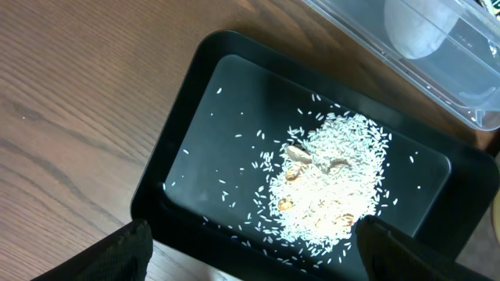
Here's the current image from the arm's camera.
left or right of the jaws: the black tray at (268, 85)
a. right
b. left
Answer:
a. right
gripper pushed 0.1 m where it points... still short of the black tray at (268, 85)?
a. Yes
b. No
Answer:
a. Yes
